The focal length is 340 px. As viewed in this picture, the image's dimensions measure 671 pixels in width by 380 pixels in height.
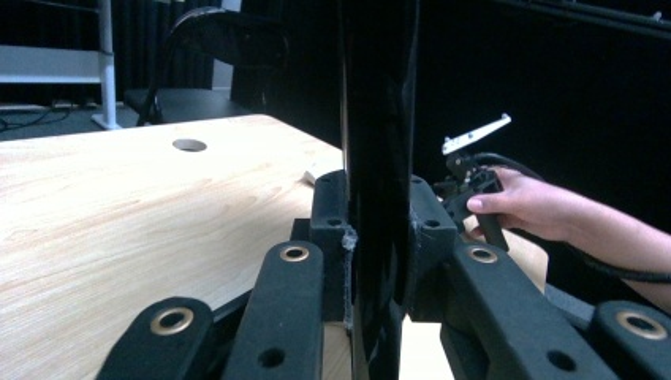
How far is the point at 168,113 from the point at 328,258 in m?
1.110

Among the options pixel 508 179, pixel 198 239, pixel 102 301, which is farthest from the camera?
pixel 508 179

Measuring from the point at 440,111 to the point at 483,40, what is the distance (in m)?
0.243

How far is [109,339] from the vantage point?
231mm

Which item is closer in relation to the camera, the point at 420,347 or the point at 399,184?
the point at 399,184

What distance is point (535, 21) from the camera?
0.971m

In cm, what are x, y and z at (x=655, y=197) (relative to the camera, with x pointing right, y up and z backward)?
(89.5, -1.8, -95.3)

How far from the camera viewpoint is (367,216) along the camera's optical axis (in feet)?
0.263

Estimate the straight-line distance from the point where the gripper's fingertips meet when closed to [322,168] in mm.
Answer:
457

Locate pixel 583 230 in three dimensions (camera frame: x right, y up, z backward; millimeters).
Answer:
(271, -44, -374)

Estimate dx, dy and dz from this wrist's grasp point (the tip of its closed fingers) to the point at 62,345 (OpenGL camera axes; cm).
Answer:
(-18.6, -9.3, -10.7)

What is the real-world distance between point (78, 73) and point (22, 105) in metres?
0.382

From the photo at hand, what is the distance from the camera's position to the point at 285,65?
3.881 ft

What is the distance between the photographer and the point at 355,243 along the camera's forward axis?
0.263 ft

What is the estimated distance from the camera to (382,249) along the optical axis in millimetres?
82

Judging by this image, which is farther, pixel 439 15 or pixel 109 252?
pixel 439 15

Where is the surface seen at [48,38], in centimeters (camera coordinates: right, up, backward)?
(-135.0, 71.4, -160.3)

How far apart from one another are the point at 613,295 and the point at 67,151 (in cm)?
152.8

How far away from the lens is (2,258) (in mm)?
267

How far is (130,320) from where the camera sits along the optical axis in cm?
24.7

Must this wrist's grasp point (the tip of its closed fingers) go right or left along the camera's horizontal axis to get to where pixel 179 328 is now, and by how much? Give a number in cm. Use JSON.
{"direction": "left", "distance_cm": 3.5}

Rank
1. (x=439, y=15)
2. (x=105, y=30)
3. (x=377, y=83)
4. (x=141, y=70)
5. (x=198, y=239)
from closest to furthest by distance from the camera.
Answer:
(x=377, y=83)
(x=198, y=239)
(x=439, y=15)
(x=105, y=30)
(x=141, y=70)

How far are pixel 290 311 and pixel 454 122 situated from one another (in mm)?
1183

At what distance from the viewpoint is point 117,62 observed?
1904 mm

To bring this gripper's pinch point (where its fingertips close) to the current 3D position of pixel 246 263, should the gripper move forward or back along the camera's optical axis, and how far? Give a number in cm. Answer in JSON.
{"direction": "forward", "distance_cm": 21.6}

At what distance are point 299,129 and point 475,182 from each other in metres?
0.942
